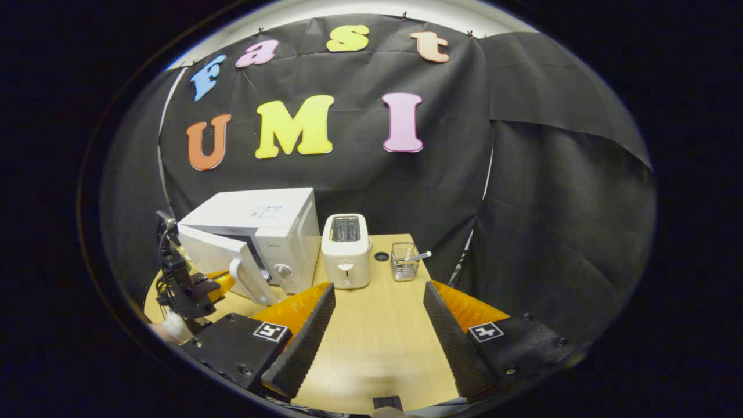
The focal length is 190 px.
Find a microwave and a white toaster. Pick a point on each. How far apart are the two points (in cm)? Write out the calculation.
Microwave: pixel (261, 217), depth: about 41.6 cm
White toaster: pixel (346, 249), depth: about 47.2 cm
Difference across the image: about 23.7 cm
Depth difference = 47.2 - 41.6 = 5.6 cm
Total distance = sqrt(difference across the image^2 + depth difference^2) = sqrt(23.7^2 + 5.6^2) = 24.4 cm
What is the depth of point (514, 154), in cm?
57.9
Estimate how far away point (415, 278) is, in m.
0.565
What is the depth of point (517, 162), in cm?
57.3
